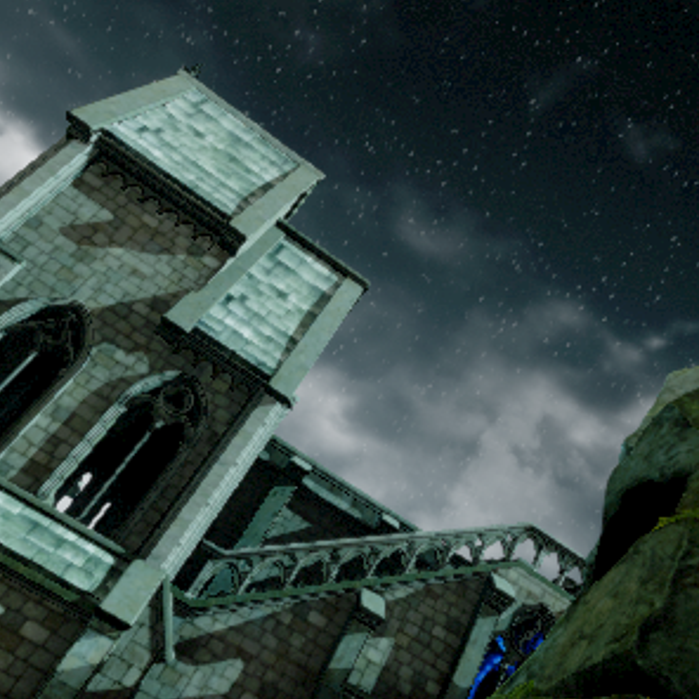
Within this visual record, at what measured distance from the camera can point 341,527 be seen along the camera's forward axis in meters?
23.4

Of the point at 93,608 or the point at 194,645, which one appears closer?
the point at 93,608

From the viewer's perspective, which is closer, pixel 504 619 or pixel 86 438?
pixel 86 438

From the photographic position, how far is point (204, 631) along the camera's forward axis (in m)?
18.7

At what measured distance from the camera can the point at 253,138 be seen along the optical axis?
1031 inches

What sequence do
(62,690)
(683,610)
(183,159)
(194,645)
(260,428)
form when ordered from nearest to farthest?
(683,610)
(62,690)
(194,645)
(260,428)
(183,159)

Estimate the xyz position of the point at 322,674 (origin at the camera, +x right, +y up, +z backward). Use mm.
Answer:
(-514, -7855, -18670)

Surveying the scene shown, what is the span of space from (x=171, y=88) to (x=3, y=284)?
9.02m

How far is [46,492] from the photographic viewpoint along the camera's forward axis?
59.8 feet

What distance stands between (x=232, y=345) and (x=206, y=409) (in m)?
1.81

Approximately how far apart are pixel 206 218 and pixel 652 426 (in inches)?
664

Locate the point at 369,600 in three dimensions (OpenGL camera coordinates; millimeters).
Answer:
(645, -6465, -19614)

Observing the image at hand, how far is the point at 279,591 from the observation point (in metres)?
19.4

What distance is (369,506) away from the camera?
23.6m

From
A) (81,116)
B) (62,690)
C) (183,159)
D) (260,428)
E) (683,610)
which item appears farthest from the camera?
(183,159)

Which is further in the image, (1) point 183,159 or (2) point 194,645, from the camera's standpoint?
(1) point 183,159

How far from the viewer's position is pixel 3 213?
20.2 m

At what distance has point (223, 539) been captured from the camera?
22193mm

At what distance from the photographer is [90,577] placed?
1719 centimetres

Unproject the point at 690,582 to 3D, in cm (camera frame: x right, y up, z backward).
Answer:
(216, -148, -446)

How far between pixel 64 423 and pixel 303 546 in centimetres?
636

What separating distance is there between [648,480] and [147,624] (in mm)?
13992

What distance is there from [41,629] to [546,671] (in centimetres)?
1411
